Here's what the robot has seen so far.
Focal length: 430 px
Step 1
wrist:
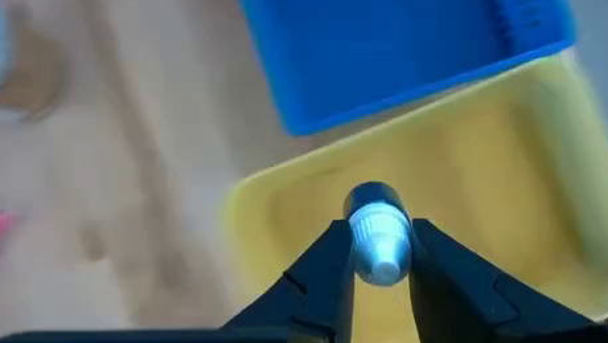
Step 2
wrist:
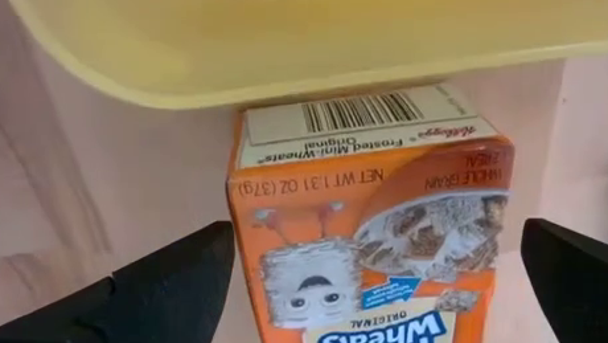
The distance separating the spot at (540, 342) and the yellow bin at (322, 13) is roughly 19 cm.
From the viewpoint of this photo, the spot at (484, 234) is 12 cm away.
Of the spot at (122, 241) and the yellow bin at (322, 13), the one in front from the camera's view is the yellow bin at (322, 13).
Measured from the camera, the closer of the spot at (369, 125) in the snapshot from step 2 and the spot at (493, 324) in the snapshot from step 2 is the spot at (369, 125) in the snapshot from step 2.
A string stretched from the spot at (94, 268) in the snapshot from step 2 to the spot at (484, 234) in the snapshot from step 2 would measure 13 cm.
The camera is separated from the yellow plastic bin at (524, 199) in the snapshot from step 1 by 25 cm.
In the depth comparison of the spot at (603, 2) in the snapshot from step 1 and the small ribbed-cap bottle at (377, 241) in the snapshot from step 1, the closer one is the small ribbed-cap bottle at (377, 241) in the snapshot from step 1.
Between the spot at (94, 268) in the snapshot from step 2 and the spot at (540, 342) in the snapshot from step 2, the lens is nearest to the spot at (94, 268) in the snapshot from step 2.
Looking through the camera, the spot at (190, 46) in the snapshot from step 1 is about 27 cm away.
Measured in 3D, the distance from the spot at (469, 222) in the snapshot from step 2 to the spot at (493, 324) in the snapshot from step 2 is 11 cm.
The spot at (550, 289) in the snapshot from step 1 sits 23 cm from the camera.
